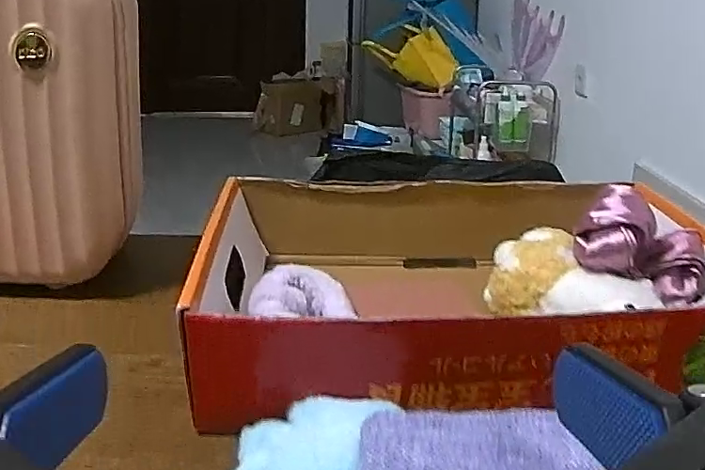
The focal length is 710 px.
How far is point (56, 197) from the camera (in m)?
0.448
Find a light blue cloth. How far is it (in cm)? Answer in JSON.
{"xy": [295, 466], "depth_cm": 26.7}
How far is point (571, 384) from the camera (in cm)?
12.9
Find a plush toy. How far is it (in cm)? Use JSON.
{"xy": [563, 283], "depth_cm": 40.7}
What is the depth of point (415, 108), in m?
2.751
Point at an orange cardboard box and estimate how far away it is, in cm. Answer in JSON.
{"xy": [478, 349], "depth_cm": 32.1}
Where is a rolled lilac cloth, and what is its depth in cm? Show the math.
Location: (300, 292)
Edges: (252, 290), (346, 293)
Size in pixels = √((346 - 252)² + (293 - 290)²) = 94 px
Real size ≈ 5.2 cm
Distance = focal length · real size / size in pixels = 710 · 5.2 / 94 = 39.3 cm
